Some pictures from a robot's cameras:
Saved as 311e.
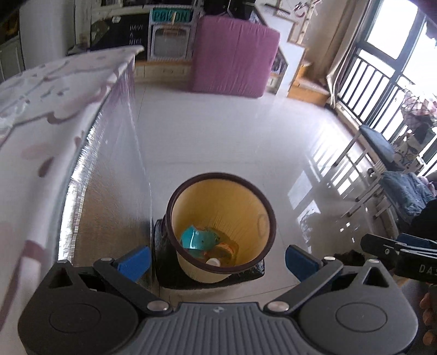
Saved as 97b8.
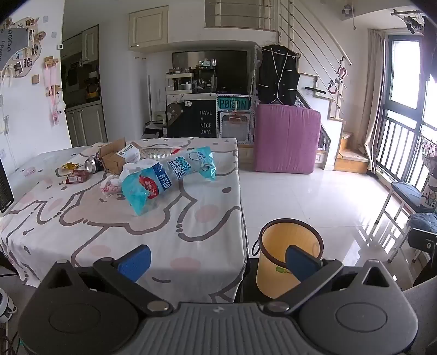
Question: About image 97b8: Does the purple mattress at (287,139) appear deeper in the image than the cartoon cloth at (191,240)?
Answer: yes

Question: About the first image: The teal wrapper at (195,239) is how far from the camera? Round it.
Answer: 0.5 metres

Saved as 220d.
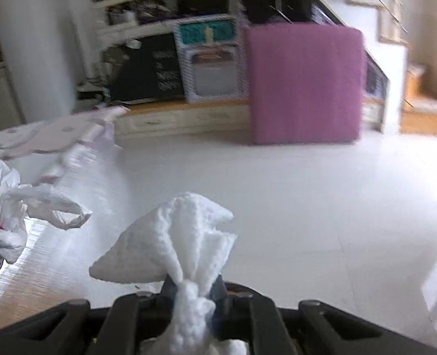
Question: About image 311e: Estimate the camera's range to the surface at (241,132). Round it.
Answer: 1.5 metres

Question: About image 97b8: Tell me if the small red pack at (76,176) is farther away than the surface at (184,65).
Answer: no

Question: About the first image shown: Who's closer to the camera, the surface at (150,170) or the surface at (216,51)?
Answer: the surface at (150,170)

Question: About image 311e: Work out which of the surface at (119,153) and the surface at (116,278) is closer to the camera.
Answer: the surface at (116,278)

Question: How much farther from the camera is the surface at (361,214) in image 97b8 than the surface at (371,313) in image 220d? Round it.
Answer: 0.7 metres

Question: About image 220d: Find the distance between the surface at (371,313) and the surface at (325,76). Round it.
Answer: 1.3 metres

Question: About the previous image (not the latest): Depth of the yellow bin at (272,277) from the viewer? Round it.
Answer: 0.7 metres

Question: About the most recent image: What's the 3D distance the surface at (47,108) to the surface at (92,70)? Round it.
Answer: 0.5 metres

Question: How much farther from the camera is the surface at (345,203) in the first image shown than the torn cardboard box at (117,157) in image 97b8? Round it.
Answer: 0.7 metres

